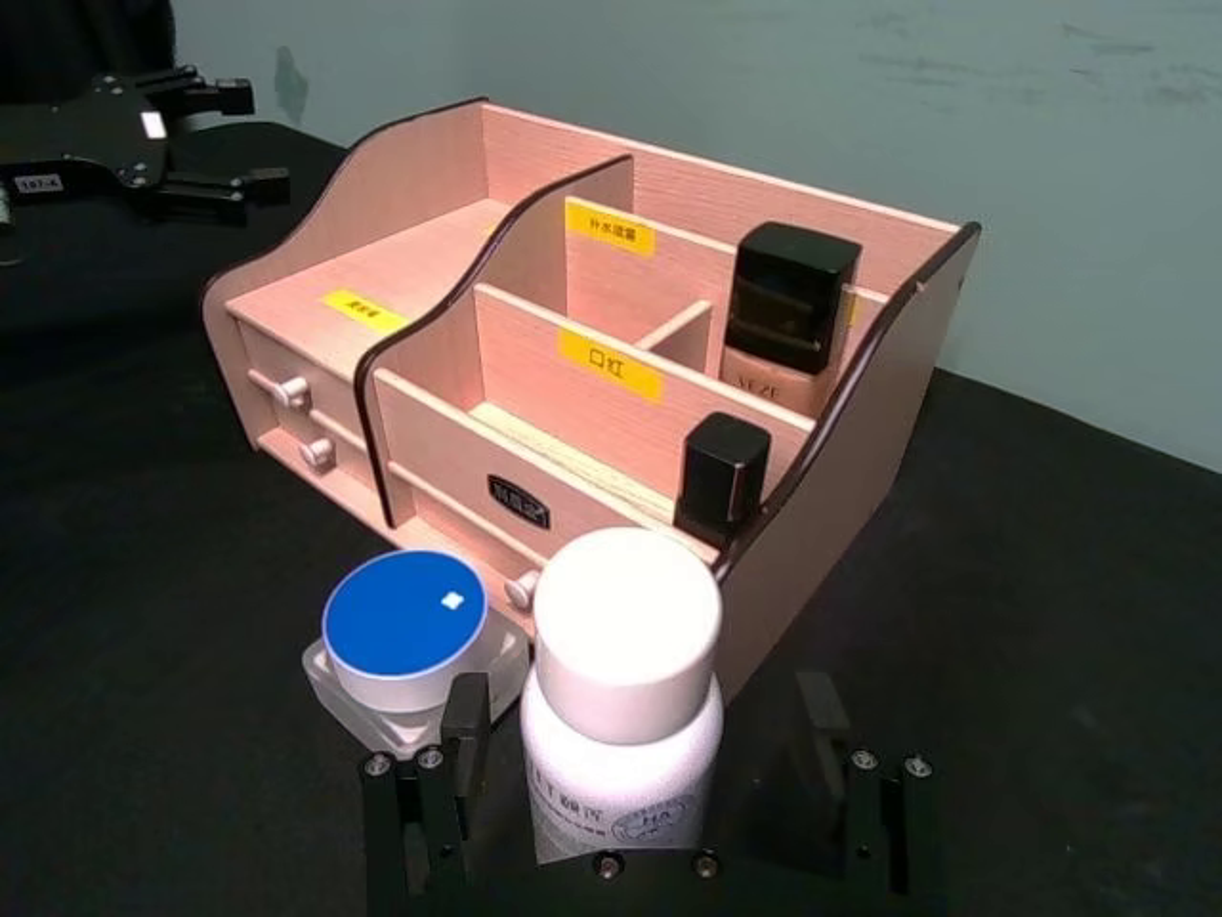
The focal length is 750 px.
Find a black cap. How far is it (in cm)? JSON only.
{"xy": [795, 272], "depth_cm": 24.6}
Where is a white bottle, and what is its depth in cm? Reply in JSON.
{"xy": [621, 696], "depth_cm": 13.1}
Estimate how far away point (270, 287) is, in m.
0.357
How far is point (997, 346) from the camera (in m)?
0.449
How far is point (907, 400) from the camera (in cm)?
31.4
